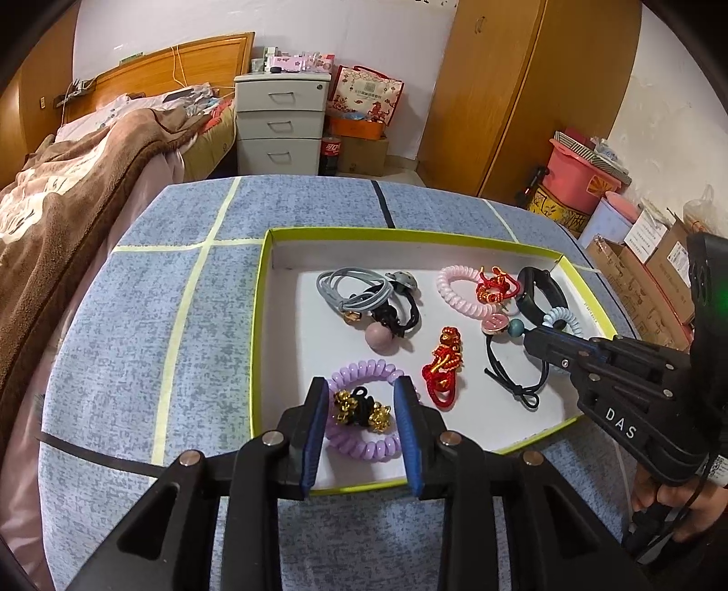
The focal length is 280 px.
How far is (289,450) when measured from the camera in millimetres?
72

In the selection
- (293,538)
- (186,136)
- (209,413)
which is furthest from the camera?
(186,136)

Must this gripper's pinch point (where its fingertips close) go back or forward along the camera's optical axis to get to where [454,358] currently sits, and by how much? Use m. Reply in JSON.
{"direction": "forward", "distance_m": 0.024}

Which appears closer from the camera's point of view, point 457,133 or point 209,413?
point 209,413

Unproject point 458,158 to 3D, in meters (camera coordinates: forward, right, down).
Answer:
(1.056, 0.442, -0.692)

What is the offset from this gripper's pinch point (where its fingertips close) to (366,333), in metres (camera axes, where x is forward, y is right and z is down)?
(0.025, 0.004, -0.023)

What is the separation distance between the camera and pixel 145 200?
416 mm

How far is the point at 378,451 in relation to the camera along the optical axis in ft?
0.394

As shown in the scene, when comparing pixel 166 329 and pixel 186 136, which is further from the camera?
pixel 186 136

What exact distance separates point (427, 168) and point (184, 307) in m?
1.596

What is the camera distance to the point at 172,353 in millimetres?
134

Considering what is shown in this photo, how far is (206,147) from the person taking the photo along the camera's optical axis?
744mm

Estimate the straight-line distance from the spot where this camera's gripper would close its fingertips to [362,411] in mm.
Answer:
13

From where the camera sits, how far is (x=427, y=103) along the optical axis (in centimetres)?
128.8

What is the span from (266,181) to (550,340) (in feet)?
0.978

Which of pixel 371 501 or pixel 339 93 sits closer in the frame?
pixel 371 501

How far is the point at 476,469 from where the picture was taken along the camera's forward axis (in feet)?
0.203

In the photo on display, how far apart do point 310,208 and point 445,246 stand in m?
0.127

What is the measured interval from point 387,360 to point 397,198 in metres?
0.195

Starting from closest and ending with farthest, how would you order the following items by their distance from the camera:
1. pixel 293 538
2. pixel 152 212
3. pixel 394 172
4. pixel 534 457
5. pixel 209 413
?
pixel 534 457 → pixel 293 538 → pixel 209 413 → pixel 152 212 → pixel 394 172

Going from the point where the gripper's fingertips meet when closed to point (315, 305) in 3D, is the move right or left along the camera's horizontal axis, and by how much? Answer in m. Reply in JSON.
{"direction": "left", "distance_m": 0.028}

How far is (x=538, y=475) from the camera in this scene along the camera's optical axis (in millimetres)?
55

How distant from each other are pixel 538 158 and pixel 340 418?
1.163 meters

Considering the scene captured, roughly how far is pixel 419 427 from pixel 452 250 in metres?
0.159

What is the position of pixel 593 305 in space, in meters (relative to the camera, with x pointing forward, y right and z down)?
(0.195, 0.218, -0.008)

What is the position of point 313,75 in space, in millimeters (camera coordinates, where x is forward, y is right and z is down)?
(808, -185, -953)

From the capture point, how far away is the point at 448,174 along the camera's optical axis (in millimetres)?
1174
